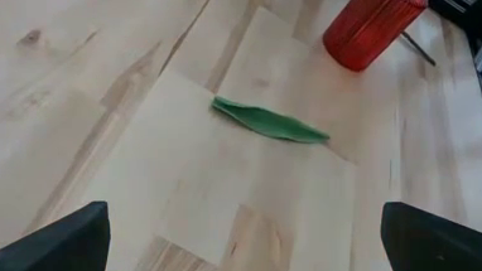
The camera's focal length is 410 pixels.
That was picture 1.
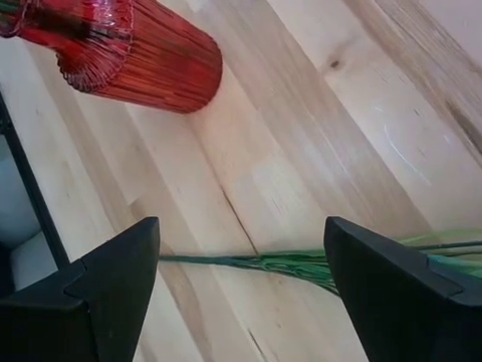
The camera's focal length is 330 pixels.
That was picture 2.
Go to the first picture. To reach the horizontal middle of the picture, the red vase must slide left.
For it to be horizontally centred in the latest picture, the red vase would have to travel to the right.
